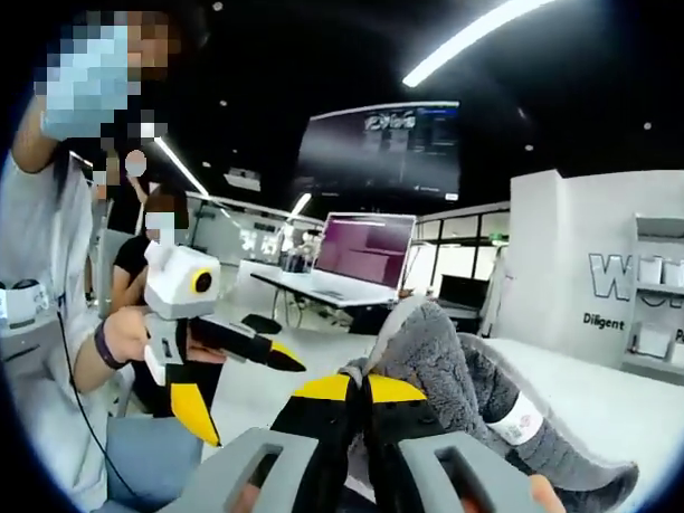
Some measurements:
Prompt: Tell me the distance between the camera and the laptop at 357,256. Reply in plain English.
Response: Looks like 752mm.

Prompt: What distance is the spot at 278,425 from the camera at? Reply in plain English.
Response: The camera is 60mm from the spot at 278,425.

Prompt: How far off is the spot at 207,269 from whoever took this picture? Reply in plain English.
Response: I'd say 203mm.

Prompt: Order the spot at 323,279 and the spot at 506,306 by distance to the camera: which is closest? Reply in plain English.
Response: Looks like the spot at 323,279.

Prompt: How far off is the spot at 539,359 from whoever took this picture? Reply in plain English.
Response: The camera is 569mm from the spot at 539,359.

